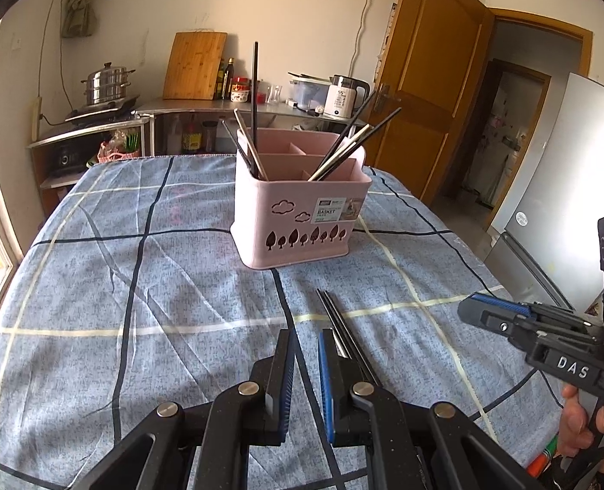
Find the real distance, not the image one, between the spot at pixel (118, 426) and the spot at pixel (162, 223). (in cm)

about 27.2cm

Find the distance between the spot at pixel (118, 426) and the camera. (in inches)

about 5.1in

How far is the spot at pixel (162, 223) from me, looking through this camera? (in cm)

about 33.8cm

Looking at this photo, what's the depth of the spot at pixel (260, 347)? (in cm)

about 22.3cm

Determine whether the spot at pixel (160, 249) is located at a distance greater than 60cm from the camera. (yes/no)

no

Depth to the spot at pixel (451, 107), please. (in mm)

about 1411mm

